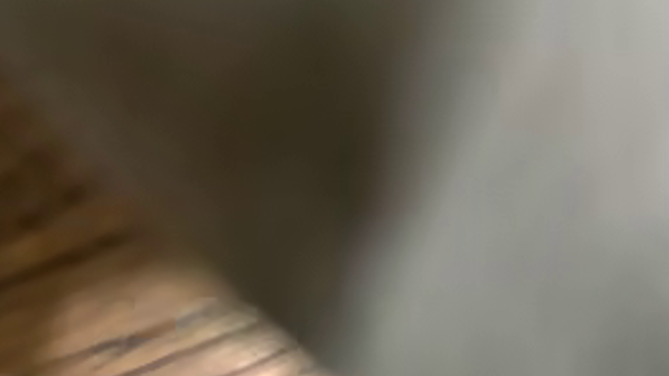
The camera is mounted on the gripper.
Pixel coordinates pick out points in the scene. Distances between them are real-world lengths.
The segment joining the spot at column 204, row 128 and the spot at column 647, row 11 has a length of 2.5 in.
From the viewpoint of this photo, the spot at column 204, row 128 is 4.4 in away.
The spot at column 464, row 344 has a depth from the camera of 4.8 in.
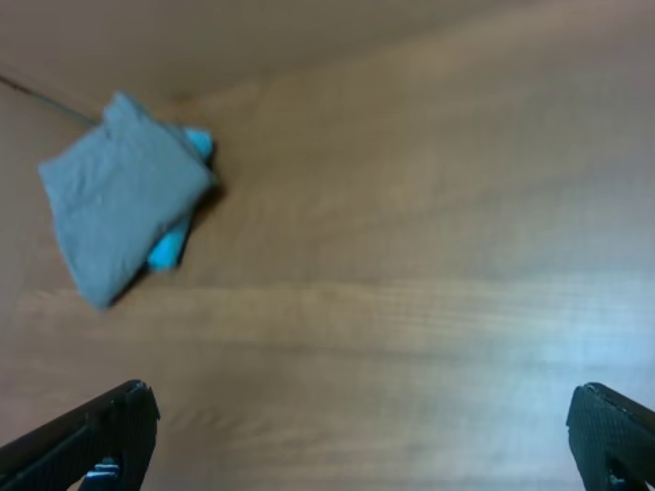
The segment joining the spot at column 22, row 111 and the spot at column 530, row 454 has a length of 42.1 in.
From the viewpoint of this photo, the spot at column 56, row 315 is 32.0 in away.
The spot at column 220, row 416 has a depth from the camera of 21.7 in.
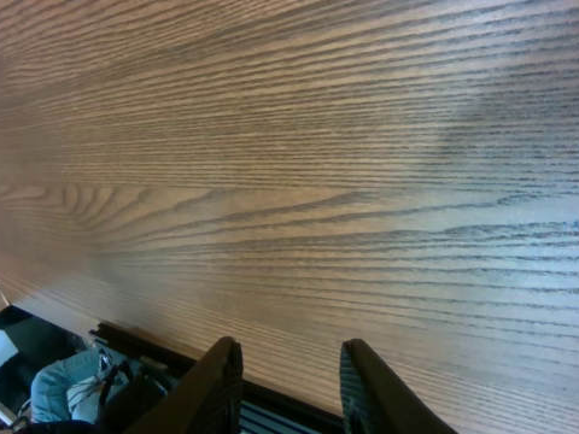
The segment joining the spot at column 192, row 297 and the spot at column 170, row 289 has a length of 1.2 in.
From the viewpoint of this photo, the spot at column 76, row 389 is 71.8 in away.
The spot at column 338, row 339 has a depth from the camera of 10.7 in.
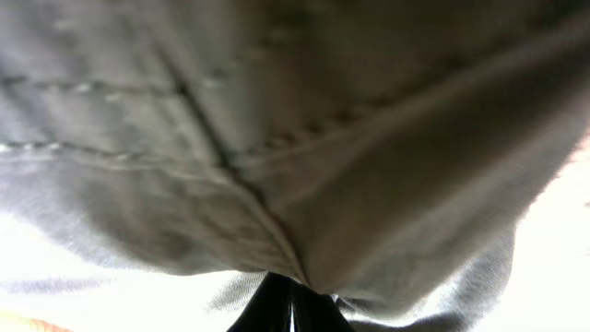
The segment joining the spot at column 383, row 253 and the spot at column 46, row 292 has a length of 6.3 in.
From the viewpoint of this photo, the spot at column 174, row 146 is 3.6 in away.
The spot at column 383, row 253 has a depth from the camera of 4.0 in.
